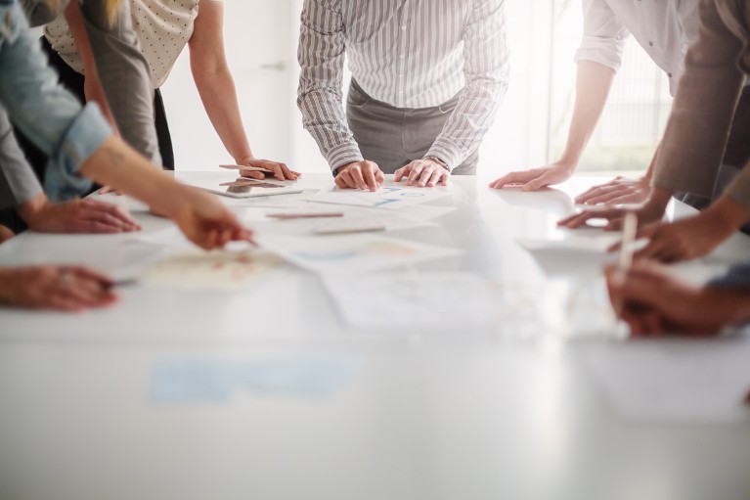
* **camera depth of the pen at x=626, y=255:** 1.35m
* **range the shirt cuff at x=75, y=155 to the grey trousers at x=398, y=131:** 1.45m
